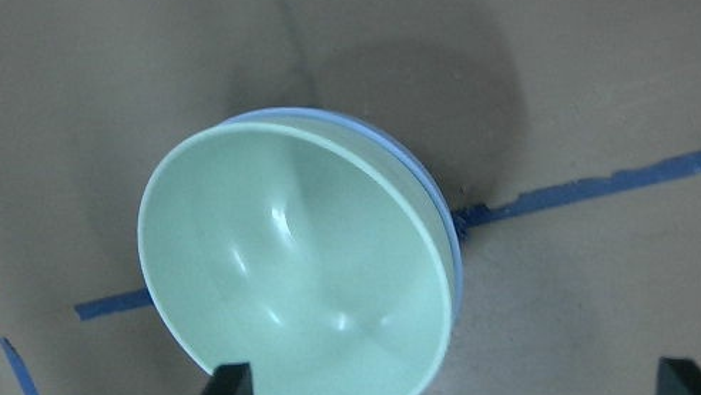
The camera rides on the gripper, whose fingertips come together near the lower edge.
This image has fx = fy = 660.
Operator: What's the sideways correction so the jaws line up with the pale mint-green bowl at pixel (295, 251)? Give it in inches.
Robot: The off-center distance of the pale mint-green bowl at pixel (295, 251) from the gripper centerline is 2.5 in left.
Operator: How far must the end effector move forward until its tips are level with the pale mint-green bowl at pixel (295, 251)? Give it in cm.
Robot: Moving straight along its axis, the tool tip reaches the level of the pale mint-green bowl at pixel (295, 251) after 16.0 cm.
